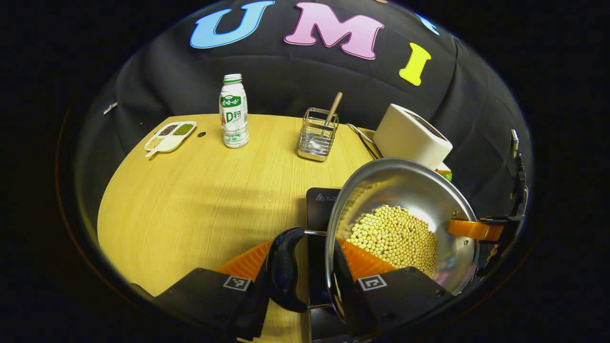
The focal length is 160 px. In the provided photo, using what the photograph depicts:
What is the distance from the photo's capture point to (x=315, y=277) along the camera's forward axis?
5.19 inches

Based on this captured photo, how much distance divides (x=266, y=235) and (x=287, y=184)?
117 millimetres

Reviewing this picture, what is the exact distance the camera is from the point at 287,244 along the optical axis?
109mm

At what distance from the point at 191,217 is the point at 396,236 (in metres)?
0.332

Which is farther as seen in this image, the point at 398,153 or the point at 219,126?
the point at 219,126

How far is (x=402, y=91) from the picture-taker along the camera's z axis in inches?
19.57

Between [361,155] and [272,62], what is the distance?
0.485 m

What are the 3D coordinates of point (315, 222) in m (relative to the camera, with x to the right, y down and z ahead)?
(0.013, 0.069, 0.183)

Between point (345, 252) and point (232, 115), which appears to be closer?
point (345, 252)

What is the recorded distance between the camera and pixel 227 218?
0.218m

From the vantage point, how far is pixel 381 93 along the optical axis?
0.515m

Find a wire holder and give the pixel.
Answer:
[317,140]

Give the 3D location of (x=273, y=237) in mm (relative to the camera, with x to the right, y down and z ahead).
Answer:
(-47, 108, 210)

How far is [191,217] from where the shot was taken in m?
0.200

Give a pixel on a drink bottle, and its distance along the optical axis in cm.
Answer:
(233, 116), 27.9 cm

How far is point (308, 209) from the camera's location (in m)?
0.196

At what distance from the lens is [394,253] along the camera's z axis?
15.8 cm

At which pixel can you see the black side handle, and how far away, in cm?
[283, 269], 8.3 cm

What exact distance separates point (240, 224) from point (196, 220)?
0.084 meters

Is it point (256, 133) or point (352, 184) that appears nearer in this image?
point (352, 184)
